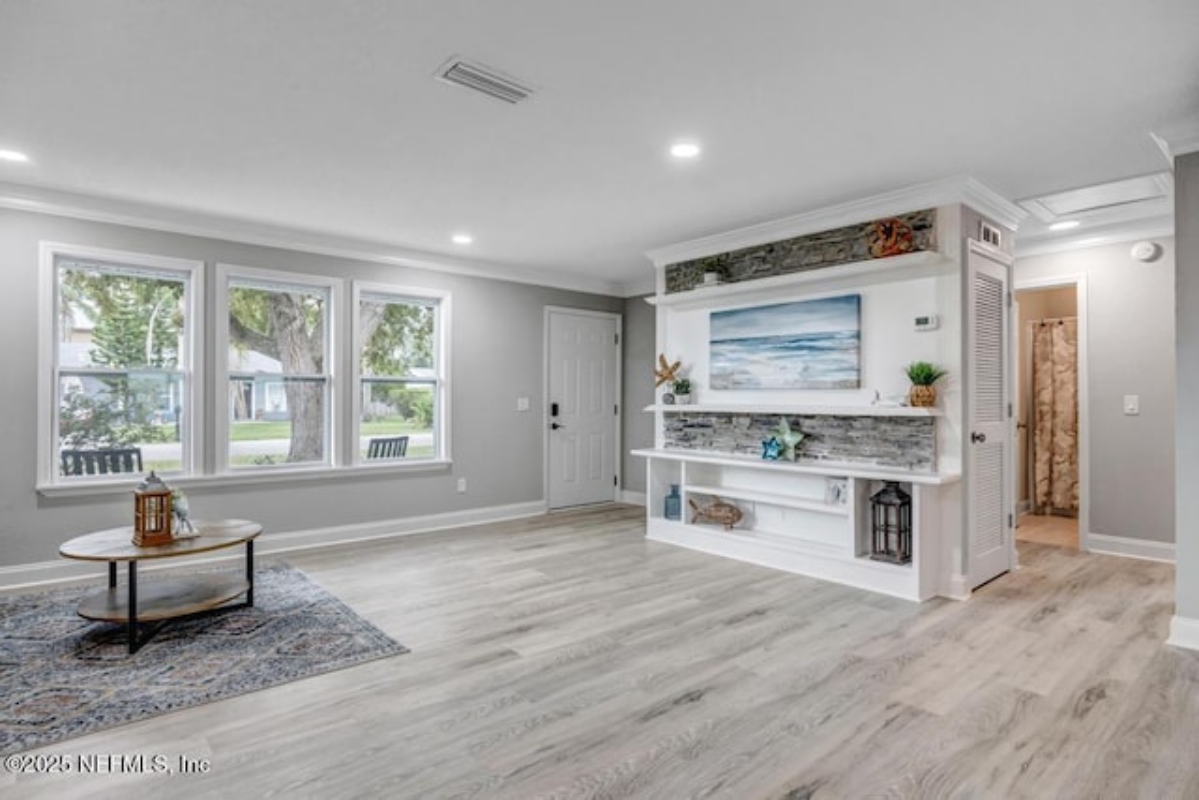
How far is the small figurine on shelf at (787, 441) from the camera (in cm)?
472.7
